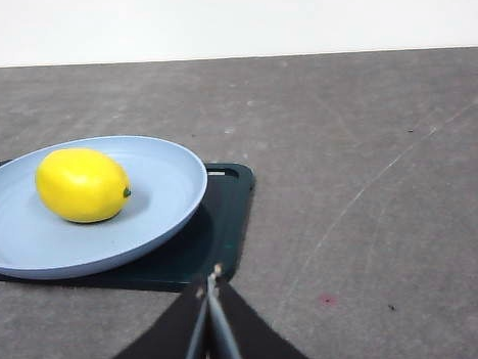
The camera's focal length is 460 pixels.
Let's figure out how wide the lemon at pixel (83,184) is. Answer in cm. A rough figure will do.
~7cm
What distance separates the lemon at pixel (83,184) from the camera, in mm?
~337mm
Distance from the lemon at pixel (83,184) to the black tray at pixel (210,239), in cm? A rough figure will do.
~10cm
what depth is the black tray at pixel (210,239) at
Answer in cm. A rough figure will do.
~34cm
